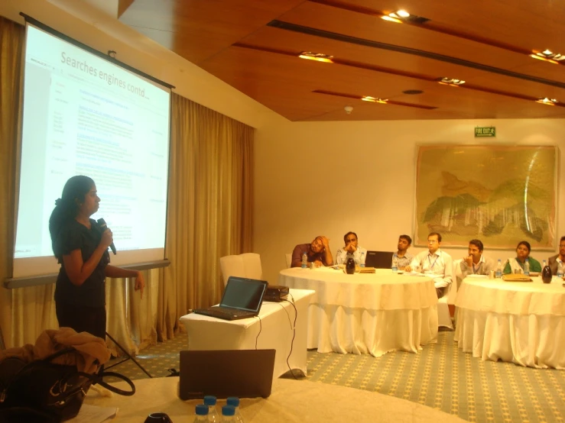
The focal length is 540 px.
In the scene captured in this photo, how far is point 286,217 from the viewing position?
924cm

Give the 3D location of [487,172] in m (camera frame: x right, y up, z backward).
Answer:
(3.10, 0.60, -8.24)

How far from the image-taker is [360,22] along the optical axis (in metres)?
4.01

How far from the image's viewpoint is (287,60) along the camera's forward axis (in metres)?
5.07

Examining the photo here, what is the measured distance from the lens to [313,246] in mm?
7289

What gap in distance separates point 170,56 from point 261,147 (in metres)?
3.36

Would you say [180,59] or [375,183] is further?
[375,183]

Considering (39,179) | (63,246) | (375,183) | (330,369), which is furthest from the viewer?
(375,183)

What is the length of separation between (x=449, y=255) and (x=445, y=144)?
190 cm

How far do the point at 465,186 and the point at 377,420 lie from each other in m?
7.26

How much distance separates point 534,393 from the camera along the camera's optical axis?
14.8ft

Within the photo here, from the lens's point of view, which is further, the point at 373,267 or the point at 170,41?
the point at 373,267

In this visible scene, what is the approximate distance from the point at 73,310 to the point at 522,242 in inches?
239

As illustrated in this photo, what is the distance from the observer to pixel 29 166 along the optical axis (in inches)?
166

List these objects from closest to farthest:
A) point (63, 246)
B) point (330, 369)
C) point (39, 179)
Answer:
1. point (63, 246)
2. point (39, 179)
3. point (330, 369)

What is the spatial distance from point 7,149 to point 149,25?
1457 millimetres

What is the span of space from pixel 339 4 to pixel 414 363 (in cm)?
348

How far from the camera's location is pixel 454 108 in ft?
23.9

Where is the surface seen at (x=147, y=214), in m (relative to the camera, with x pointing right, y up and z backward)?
(-1.43, -0.03, -5.80)

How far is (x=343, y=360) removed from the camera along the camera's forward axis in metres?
5.45

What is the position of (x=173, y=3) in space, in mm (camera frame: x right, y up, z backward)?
(-740, 1420, -3713)

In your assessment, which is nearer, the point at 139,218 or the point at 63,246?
the point at 63,246

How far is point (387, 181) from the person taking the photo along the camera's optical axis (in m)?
8.69
